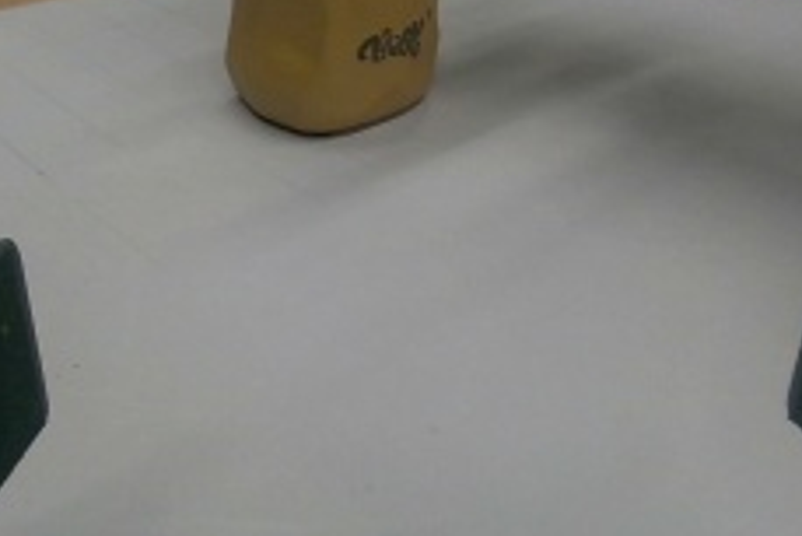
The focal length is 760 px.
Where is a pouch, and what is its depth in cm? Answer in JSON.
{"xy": [334, 26], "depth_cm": 26.2}
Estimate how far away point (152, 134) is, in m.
0.28
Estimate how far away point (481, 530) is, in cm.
16.2
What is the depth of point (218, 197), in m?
0.25
